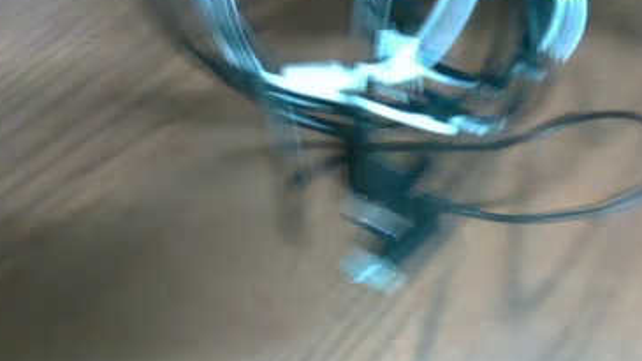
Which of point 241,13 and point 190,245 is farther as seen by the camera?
point 241,13

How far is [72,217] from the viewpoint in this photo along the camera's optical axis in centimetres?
32.0

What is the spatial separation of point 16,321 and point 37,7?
0.19 metres

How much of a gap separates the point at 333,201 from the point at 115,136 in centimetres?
13.1

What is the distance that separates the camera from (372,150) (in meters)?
0.36

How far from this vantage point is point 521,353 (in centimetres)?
31.8

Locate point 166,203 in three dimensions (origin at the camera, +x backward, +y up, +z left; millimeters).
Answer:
(-329, -13, 86)

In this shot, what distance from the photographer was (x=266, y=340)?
306 mm

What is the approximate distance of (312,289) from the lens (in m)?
0.32

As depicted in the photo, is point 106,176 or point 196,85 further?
point 196,85

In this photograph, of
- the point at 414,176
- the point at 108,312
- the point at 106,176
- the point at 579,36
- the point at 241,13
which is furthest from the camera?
the point at 579,36

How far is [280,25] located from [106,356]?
0.746 feet

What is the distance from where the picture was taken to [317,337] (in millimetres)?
309

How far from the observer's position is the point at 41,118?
0.34m

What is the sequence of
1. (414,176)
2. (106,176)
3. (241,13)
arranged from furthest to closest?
(241,13)
(414,176)
(106,176)

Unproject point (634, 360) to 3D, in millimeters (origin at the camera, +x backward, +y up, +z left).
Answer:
(-324, -108, -189)

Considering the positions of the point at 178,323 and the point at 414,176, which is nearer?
the point at 178,323

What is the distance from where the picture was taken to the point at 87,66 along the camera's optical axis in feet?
1.17

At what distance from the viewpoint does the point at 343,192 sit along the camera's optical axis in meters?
0.34

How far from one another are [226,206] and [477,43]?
21.2 cm

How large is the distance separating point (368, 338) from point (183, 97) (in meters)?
0.18

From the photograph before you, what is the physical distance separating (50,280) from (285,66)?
185mm

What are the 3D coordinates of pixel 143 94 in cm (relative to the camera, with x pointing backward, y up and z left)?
(-35.5, 5.1, 10.5)
